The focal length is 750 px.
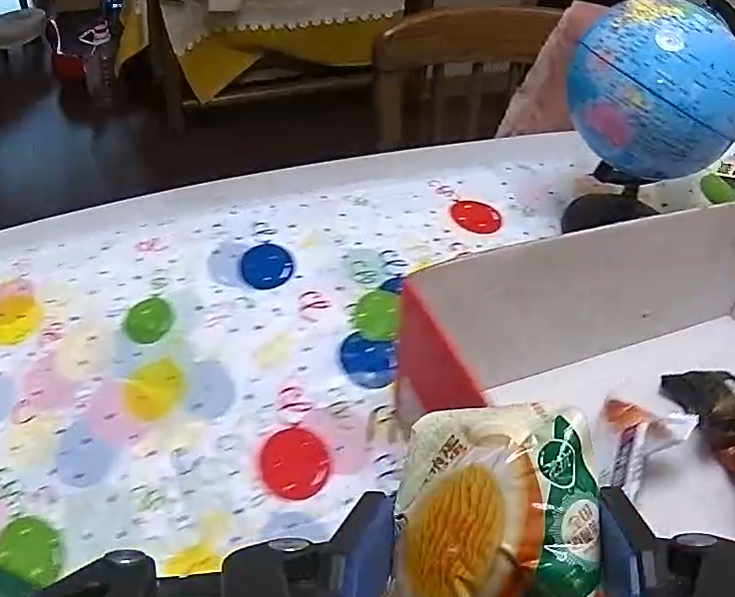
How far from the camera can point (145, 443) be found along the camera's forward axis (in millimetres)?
431

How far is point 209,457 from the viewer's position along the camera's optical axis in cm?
42.6

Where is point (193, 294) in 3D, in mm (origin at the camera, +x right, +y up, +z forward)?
(-126, 4, 532)

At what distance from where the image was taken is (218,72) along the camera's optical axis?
201.2 centimetres

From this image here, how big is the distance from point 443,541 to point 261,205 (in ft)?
1.672

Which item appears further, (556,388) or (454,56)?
(454,56)

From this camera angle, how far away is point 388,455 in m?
0.429

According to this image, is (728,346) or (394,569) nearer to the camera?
(394,569)

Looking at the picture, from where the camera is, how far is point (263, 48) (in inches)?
79.43

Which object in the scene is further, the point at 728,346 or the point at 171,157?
the point at 171,157

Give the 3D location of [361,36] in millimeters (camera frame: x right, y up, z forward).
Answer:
(-35, 741, 2042)

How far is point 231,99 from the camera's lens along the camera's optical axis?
2059mm

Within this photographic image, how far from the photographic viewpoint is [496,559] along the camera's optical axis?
12.3 cm

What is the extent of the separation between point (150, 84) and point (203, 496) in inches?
85.15

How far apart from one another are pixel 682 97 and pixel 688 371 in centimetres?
18.3

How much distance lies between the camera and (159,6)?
5.910 ft

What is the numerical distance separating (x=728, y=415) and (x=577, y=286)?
0.122 meters

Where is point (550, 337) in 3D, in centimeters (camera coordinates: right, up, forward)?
(11.4, -2.4, 45.8)

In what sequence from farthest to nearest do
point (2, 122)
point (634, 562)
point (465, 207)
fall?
point (2, 122) > point (465, 207) > point (634, 562)

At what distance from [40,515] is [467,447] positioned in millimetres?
338

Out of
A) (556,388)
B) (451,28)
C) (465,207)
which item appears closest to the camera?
(556,388)

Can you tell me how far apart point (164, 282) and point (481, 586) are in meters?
0.455

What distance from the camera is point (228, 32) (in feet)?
6.348
